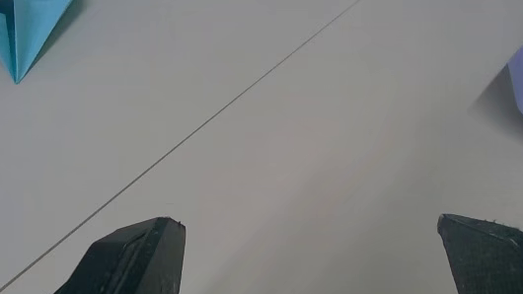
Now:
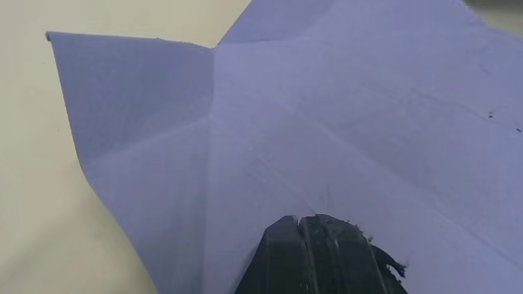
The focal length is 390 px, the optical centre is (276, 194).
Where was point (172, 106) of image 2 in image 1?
[521, 88]
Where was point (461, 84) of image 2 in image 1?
out of view
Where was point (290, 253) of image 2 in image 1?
on the gripper
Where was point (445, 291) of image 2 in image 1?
out of view
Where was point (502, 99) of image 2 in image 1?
out of view
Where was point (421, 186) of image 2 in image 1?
out of view
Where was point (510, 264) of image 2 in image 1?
out of view
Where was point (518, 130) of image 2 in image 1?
out of view
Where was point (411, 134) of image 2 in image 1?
out of view
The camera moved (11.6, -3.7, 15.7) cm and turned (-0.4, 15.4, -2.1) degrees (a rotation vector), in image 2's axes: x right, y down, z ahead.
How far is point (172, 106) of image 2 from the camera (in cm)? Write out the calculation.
In image 1: (521, 88)
Lens distortion: small
Corrected for the turn = (521, 88) rotated by (0.4, -15.4, 2.1) degrees = (397, 104)
Parallax in x = 397 - 172 = 225 px
Pixels from centre = 397 - 276 = 121 px
Depth = (focal length * move right - pixels from centre * move ahead) / parallax = (390 * 11.6 - 121 * 15.7) / 225 = (4524 - 1899.7) / 225 = 2624.3 / 225 = 11.7 cm
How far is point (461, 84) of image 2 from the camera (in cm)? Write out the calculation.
In image 1: out of view, so can't triangulate
Estimated depth: about 13.2 cm
